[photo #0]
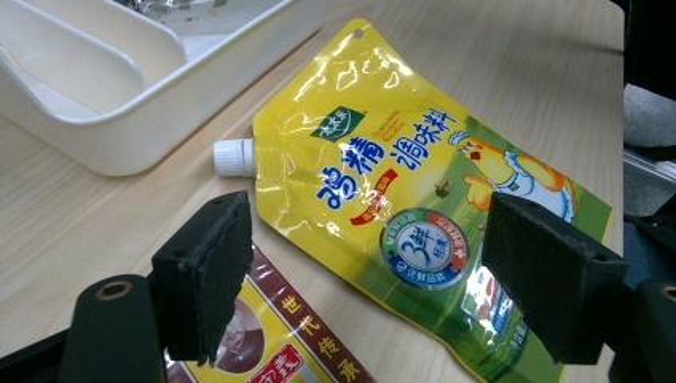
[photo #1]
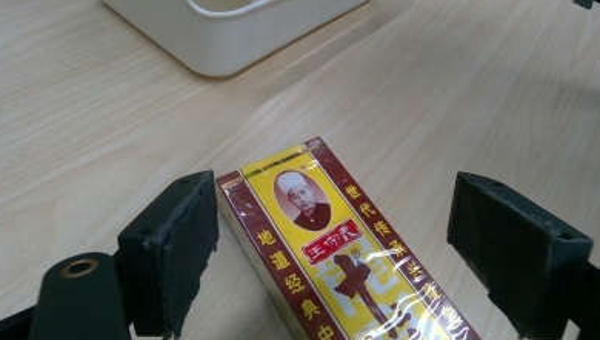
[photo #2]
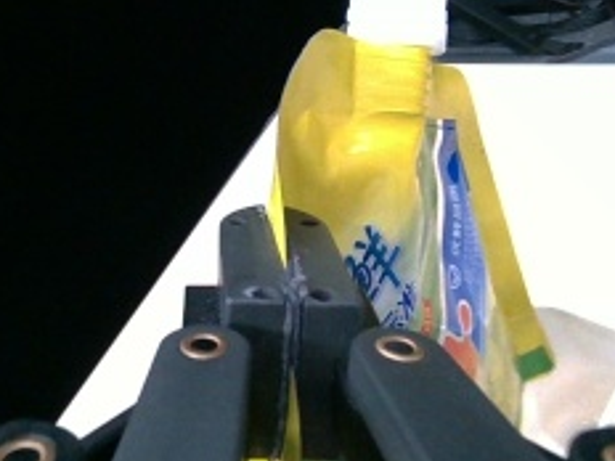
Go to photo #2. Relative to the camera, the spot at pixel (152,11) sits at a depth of 102 cm.
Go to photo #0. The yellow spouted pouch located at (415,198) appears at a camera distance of 18 cm.
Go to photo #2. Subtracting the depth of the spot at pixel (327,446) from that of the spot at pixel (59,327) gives 94 cm.
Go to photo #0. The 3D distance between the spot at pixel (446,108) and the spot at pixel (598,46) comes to 23 cm.
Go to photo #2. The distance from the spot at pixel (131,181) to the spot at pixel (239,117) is 30 cm.
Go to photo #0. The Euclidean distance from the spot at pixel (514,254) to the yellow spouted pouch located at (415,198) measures 9 cm.
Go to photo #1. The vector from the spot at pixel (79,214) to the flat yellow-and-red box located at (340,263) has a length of 12 cm.
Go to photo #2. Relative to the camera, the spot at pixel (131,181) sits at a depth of 107 cm.
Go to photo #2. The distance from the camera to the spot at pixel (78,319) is 106 cm.
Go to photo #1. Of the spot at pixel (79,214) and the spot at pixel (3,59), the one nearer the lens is the spot at pixel (79,214).
